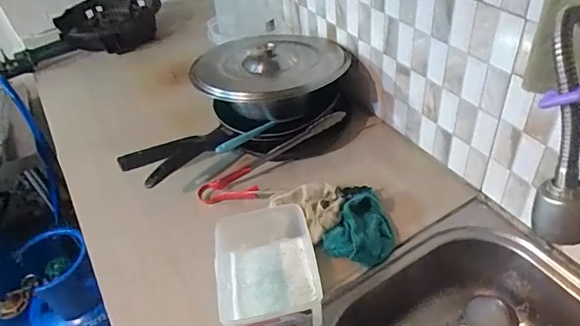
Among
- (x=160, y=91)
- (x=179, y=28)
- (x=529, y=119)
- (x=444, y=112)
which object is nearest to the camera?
(x=529, y=119)

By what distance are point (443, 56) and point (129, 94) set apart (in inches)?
35.13

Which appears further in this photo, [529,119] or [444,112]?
[444,112]

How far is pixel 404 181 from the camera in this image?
75.9 centimetres

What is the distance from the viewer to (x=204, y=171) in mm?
854

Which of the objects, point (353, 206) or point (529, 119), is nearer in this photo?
point (529, 119)

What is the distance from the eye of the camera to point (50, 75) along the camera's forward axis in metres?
1.206

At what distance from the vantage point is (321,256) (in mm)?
658

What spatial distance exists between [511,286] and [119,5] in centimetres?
127.0

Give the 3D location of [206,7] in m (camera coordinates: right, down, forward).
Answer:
(-0.248, -0.466, 1.343)

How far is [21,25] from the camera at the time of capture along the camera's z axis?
4.992 ft

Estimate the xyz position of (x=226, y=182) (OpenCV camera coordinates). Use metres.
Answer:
(-0.114, 0.036, 0.807)

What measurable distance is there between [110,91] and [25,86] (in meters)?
0.326

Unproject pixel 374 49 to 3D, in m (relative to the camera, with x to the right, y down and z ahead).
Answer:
(0.158, -0.210, 0.800)

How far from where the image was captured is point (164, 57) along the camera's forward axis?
122.3 centimetres

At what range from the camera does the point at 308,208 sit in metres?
0.738

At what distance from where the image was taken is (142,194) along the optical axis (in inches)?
35.69

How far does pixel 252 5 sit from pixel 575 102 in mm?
853

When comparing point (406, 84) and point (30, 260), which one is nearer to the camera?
point (406, 84)

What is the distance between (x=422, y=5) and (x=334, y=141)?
0.976 ft

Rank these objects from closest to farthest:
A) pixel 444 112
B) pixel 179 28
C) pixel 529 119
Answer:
1. pixel 529 119
2. pixel 444 112
3. pixel 179 28

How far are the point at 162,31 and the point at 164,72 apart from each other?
0.199m

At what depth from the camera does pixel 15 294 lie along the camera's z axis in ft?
3.727
